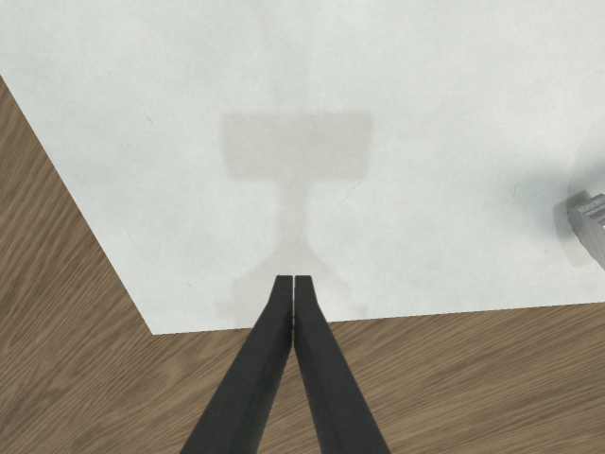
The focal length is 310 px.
- is the spot at (146, 87) more right than the gripper fingers
True or false?
- False.
- is the spot at (202, 19) more right than the gripper fingers
True or false?
- False.
- is the spot at (517, 241) more right than the gripper fingers
True or false?
- True.
- What is the distance between the camera and the spot at (146, 87)? Use a full sentence.
- Relative to the camera, the spot at (146, 87) sits at a depth of 151mm.
- Given the wrist camera frame, should the end effector be moved up or down to point directly at the spot at (202, 19)? Use a full sentence.
- In the camera picture, the vertical way to aim at the spot at (202, 19) is up.
- how far do I still have to push forward to be even with the spot at (202, 19)
Use a full sentence.
- The forward offset of the spot at (202, 19) from the gripper's fingertips along the gripper's axis is 60mm.
- Vertically, in the tool's frame, how far is it from the tool tip's line to the spot at (146, 87)? Use a full sentence.
- In end-effector coordinates, the vertical delta from the gripper's pointing axis to the spot at (146, 87) is 77mm up.
- What is the forward (approach-axis) distance from the jaw tips to the spot at (517, 241)? Use a full sentence.
- Along where the gripper points, the separation between its tips and the spot at (517, 241) is 58mm.
